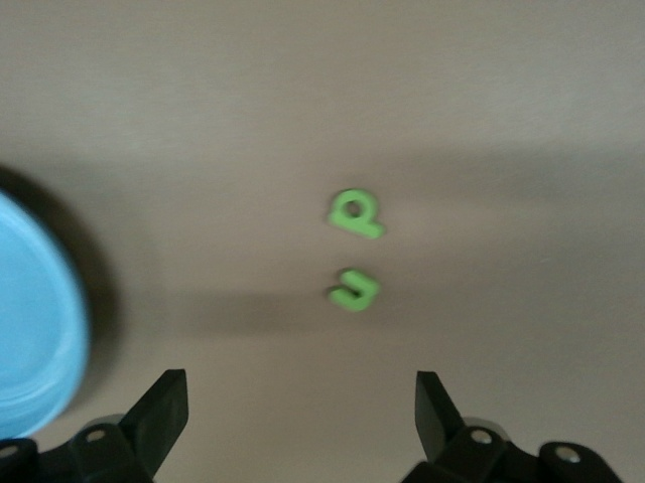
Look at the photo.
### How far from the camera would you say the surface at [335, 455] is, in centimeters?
Estimated at 28.8 centimetres.

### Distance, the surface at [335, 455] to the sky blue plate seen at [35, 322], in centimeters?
About 22.8 centimetres.

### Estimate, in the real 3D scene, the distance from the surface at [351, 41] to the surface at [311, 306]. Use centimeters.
Roughly 16.2 centimetres.

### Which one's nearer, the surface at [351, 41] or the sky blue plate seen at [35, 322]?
The surface at [351, 41] is closest.

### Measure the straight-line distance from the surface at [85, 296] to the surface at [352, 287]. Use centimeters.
Around 17.8 centimetres.

